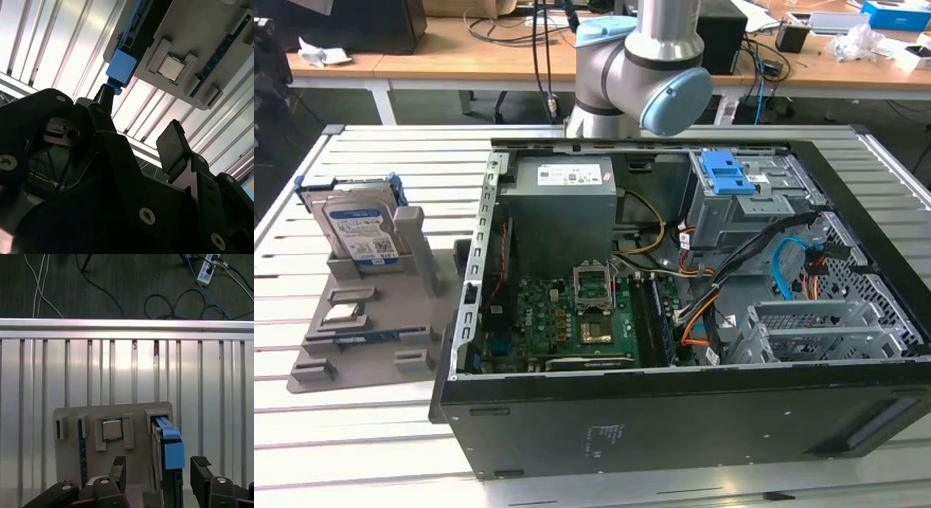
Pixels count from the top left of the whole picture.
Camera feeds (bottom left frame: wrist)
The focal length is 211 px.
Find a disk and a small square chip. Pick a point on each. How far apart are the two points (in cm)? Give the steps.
Disk: pixel (167, 450), depth ≈ 21.7 cm
Small square chip: pixel (111, 428), depth ≈ 35.6 cm
Offset in the image plane ≈ 8.2 cm
Depth offset = 35.6 - 21.7 = 13.9 cm
Distance = √(offset in the image plane² + depth offset²) = √(8.2² + 13.9²) = 16.1 cm
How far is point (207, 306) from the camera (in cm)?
125.4
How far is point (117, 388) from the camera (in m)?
0.38
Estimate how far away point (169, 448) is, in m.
0.22
